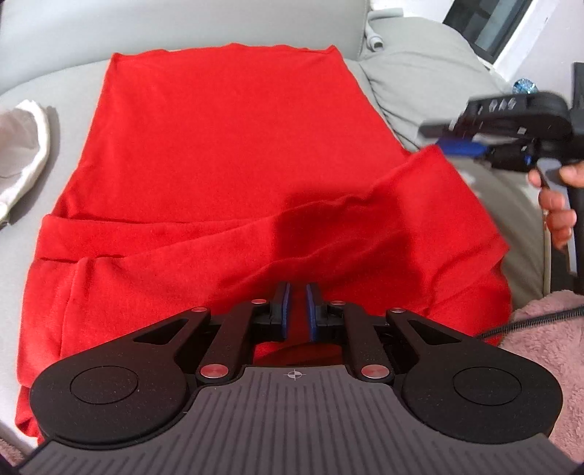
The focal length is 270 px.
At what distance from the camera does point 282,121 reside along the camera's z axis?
282 mm

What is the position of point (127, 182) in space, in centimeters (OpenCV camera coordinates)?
(-14.5, -4.0, 19.6)

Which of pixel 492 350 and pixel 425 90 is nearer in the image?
pixel 492 350

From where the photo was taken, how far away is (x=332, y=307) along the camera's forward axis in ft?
0.329

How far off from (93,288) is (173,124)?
193 millimetres

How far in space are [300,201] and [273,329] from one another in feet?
0.469

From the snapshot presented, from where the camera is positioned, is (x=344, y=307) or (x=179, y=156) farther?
(x=179, y=156)

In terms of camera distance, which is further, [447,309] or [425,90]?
[425,90]

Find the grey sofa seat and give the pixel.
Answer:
(55, 88)

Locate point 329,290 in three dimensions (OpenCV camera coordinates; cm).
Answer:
(1.8, 3.5, 15.5)

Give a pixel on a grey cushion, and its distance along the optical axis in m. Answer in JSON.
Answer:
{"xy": [420, 80], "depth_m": 0.377}

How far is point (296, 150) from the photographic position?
0.260 m

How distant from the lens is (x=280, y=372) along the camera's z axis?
61 mm

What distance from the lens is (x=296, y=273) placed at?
5.98 inches

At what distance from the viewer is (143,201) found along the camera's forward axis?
189 millimetres

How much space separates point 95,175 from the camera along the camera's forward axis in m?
0.191

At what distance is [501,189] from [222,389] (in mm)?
370

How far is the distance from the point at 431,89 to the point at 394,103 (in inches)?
2.85

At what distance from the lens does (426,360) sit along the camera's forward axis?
0.062m

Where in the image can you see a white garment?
[18, 146]
